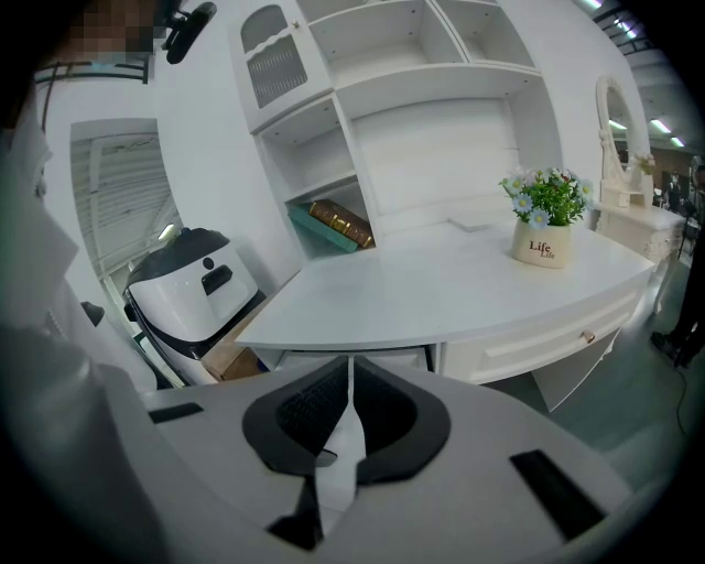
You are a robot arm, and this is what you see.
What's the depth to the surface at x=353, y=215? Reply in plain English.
The surface at x=353, y=215 sits about 592 mm away.
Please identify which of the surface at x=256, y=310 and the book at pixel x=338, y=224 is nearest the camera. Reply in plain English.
I'd say the book at pixel x=338, y=224.
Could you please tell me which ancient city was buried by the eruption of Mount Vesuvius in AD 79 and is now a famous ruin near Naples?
Pompeii was buried by the eruption of Mount Vesuvius in AD 79.
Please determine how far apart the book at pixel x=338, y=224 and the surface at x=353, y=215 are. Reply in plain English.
Looks like 119 mm.
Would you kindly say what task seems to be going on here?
A gripper seems to be positioned to work at a white desk, though the exact task isn't clear.
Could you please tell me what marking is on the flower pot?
The pot has the word "Life" written on it in dark lettering.
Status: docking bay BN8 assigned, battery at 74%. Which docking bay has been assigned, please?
The assigned docking bay is BN8.
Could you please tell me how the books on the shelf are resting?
Leaning to one side
